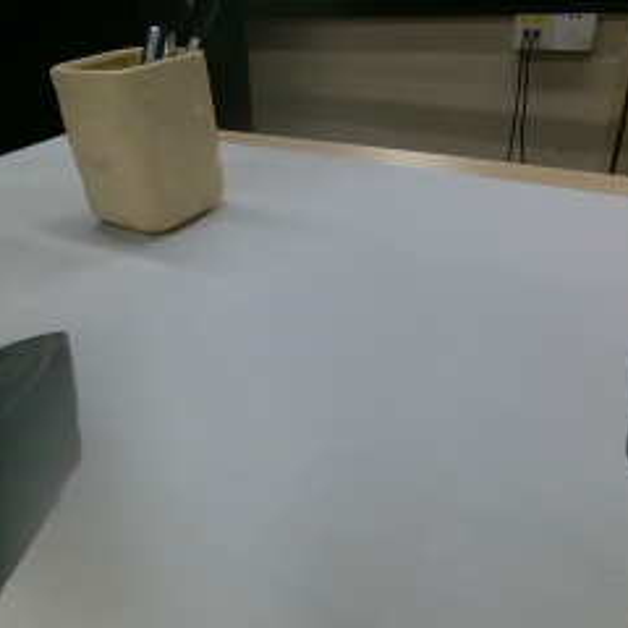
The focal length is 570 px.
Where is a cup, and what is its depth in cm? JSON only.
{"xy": [137, 108], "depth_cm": 34.7}
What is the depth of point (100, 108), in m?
0.347
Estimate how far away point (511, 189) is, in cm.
41.3
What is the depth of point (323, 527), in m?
0.188
